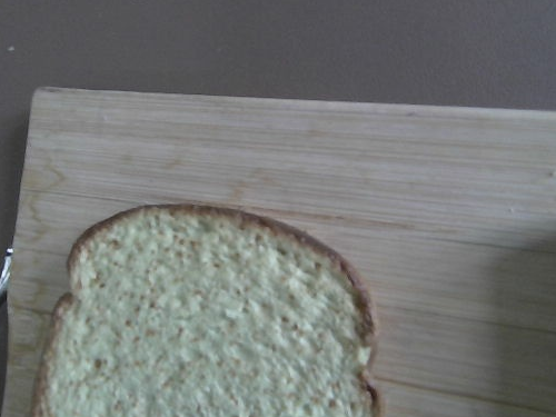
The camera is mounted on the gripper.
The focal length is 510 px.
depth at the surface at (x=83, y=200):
19.0 cm.
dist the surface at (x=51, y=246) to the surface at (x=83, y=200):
2.2 cm.
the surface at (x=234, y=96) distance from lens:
19.9 cm.
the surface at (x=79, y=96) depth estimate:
19.5 cm.
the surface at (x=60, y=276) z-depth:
19.0 cm.
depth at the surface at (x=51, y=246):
19.2 cm.
